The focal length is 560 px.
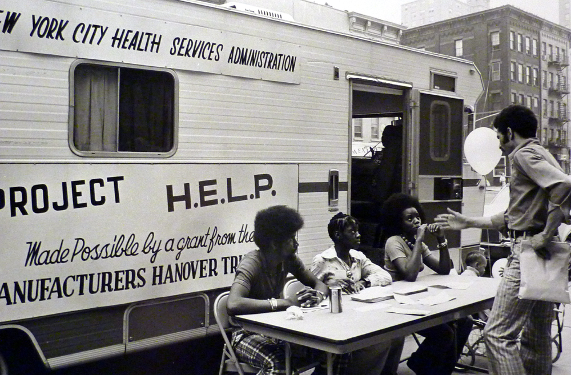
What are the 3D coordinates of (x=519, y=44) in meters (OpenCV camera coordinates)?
(16.06, -9.78, 38.19)

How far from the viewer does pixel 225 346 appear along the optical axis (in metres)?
3.42

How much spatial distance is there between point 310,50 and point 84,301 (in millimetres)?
2774

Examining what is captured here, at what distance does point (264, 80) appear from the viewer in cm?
455

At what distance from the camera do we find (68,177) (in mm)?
3512

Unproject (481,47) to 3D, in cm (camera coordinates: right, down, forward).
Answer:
(1371, -978, 3894)

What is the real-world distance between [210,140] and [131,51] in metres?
0.85

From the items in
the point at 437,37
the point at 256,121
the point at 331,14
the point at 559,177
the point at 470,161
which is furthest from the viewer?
the point at 437,37

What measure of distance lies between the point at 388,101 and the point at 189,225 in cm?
375

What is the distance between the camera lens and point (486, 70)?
38969 millimetres

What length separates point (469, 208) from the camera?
6668 mm

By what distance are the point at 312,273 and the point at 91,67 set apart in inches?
82.6

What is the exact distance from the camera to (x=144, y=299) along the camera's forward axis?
383cm

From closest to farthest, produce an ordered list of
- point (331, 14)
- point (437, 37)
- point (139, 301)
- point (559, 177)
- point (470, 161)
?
1. point (559, 177)
2. point (139, 301)
3. point (470, 161)
4. point (331, 14)
5. point (437, 37)

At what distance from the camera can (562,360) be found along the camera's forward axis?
4.96m

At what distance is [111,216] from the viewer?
367 centimetres

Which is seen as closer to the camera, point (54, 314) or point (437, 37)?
point (54, 314)

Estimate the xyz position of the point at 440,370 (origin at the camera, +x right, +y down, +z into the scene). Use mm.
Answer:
(1109, 1311, 3986)

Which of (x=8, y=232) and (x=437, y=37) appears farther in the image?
(x=437, y=37)

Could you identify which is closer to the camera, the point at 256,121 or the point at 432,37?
the point at 256,121

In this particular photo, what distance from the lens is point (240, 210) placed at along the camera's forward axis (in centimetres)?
434

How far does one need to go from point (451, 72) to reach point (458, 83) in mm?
180

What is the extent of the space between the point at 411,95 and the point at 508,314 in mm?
3130
